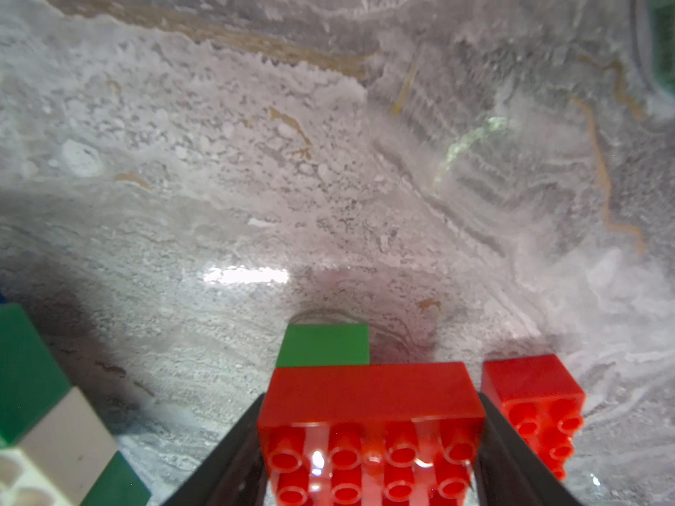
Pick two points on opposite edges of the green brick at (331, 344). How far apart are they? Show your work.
Real span ≈ 3.2 cm
Opposite edges: (281, 346), (369, 343)
Span in pixels = sqrt((369 - 281)^2 + (346 - 343)^2) = 88 px
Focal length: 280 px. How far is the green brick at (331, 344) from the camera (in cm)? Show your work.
Distance = focal length * real span / span in pixels = 280 * 3.2 / 88 = 10.2 cm
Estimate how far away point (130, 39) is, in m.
0.072
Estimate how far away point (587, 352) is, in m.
0.123
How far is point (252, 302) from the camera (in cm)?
10.7
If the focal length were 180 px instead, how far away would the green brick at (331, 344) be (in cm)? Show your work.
Distance = focal length * real span / span in pixels = 180 * 3.2 / 88 = 6.5 cm
